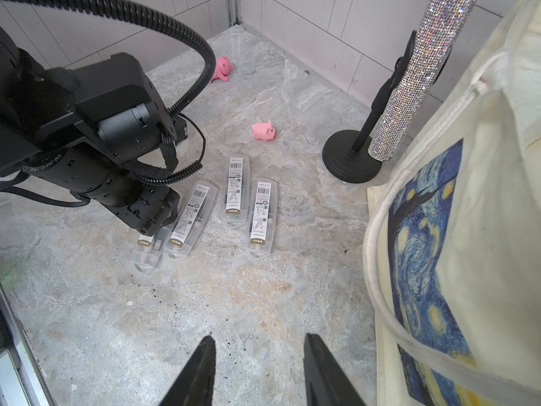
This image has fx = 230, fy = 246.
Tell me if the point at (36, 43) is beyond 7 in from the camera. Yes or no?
Yes
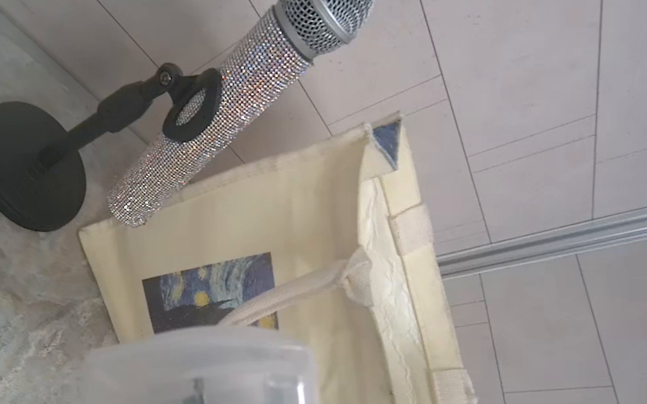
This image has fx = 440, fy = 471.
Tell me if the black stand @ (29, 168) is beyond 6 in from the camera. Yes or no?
Yes
